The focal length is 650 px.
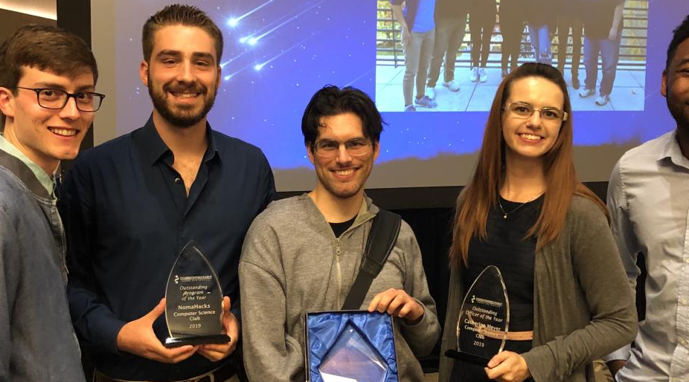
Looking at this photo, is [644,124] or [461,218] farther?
[644,124]

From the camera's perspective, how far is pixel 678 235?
5.93 ft

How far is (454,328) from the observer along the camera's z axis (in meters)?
1.82

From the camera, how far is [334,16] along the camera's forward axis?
13.8ft

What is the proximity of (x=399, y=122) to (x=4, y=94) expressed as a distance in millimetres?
3214

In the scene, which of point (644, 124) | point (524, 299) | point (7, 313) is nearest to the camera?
point (7, 313)

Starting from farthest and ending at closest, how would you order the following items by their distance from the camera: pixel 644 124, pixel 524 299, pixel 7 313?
pixel 644 124 > pixel 524 299 > pixel 7 313

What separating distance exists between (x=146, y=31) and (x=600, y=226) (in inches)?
53.5

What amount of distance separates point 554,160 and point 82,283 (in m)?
1.38

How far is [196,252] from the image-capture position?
1.81m

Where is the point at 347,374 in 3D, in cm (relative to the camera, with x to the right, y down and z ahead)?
(1, 45, 160)

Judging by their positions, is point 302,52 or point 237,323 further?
point 302,52

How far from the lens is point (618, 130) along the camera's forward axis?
4906 mm

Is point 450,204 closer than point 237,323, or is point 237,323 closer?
point 237,323

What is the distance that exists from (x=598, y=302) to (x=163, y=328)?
1.18m

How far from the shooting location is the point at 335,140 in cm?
173

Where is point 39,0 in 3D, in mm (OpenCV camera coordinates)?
(-3396, -2124, 7307)

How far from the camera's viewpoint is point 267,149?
13.8ft

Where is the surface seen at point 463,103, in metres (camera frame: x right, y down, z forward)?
(0.84, -0.62, 4.56)

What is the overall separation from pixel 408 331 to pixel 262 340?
0.41 meters

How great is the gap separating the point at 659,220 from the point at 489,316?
630 mm

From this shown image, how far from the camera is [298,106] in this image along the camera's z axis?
420 centimetres

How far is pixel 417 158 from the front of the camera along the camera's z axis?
4.55 metres
